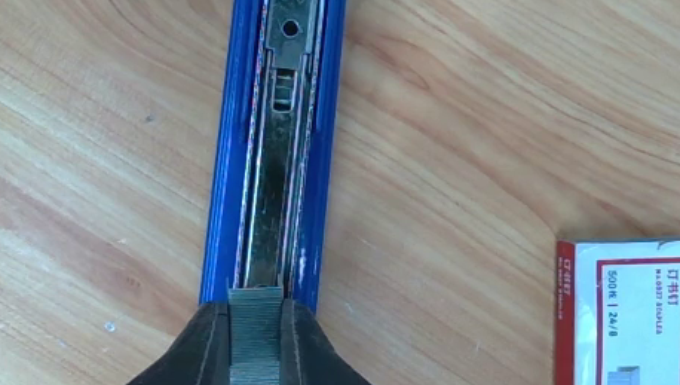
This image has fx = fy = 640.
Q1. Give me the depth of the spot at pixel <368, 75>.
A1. 197 mm

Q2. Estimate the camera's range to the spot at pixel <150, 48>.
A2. 187 mm

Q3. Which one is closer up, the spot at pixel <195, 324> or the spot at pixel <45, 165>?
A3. The spot at pixel <195, 324>

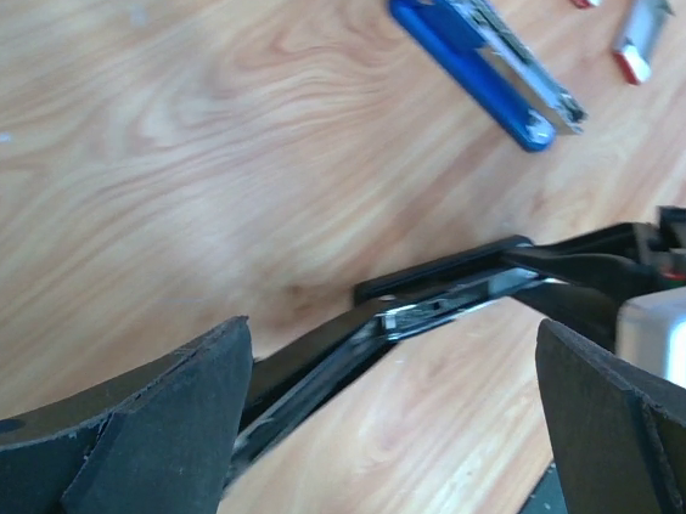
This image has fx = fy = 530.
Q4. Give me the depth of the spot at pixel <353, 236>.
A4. 273 mm

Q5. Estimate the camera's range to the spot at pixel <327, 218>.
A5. 263 mm

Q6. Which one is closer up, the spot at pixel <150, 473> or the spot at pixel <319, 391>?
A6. The spot at pixel <150, 473>

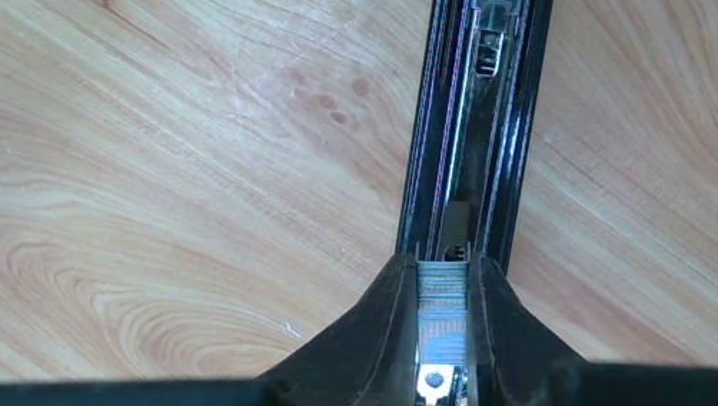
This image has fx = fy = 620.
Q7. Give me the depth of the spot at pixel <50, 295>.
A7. 223 mm

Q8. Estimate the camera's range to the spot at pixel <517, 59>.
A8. 147 mm

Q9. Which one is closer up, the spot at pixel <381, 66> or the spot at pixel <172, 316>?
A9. The spot at pixel <381, 66>

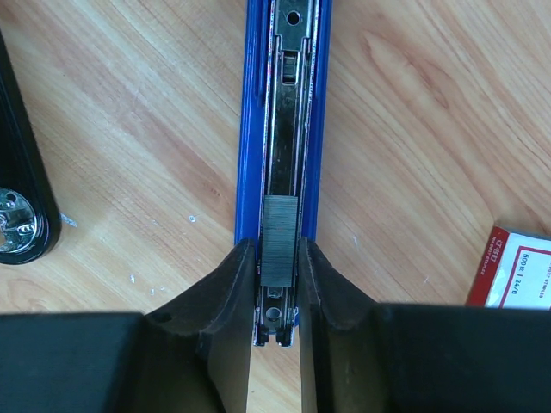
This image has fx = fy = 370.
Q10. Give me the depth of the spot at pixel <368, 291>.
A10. 178 mm

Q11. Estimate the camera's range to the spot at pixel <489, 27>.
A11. 151 mm

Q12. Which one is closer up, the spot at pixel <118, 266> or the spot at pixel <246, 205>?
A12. The spot at pixel <246, 205>

